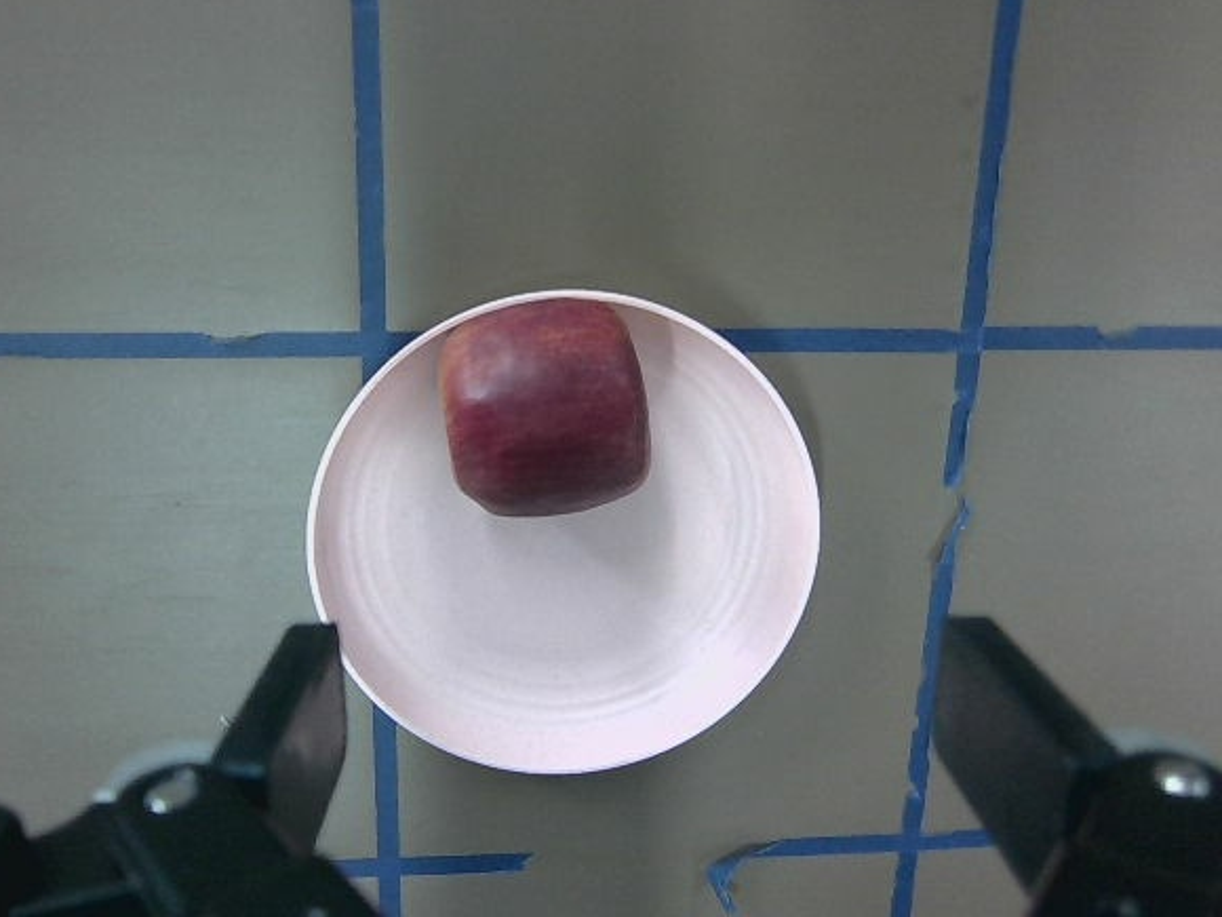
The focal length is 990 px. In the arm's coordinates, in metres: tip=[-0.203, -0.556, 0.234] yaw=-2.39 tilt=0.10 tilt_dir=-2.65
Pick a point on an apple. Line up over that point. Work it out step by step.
Apple: at (540, 378)
Where the gripper would land: (564, 414)
Offset right in the image ~ -0.007 m
Offset up in the image ~ 0.011 m
Image right, in the arm's axes = (cos(yaw), sin(yaw)) = (cos(-2.39), sin(-2.39)) = (-0.731, -0.683)
Image up, in the arm's axes = (-sin(yaw), cos(yaw)) = (0.683, -0.731)
Move = offset right * image right + offset up * image up = -0.007 * (-0.731, -0.683) + 0.011 * (0.683, -0.731) = (0.013, -0.003) m
Target = tip + move = (-0.203, -0.556) + (0.013, -0.003) = (-0.190, -0.559) m
Distance to move = sqrt(0.013**2 + (-0.003)**2) = 0.013 m
Lined up before moving (within 0.02 m)? 0.013 < 0.02, so yes
